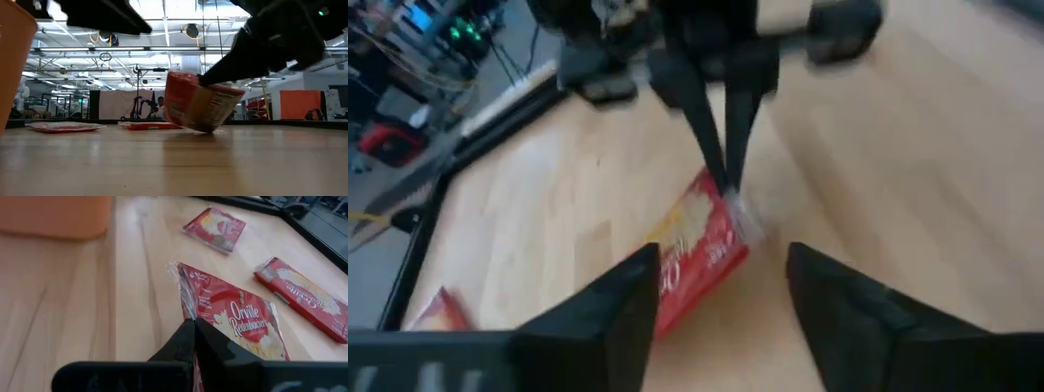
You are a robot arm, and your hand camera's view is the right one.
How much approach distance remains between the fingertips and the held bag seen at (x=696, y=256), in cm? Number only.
7.9
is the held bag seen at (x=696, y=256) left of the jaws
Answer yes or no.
yes
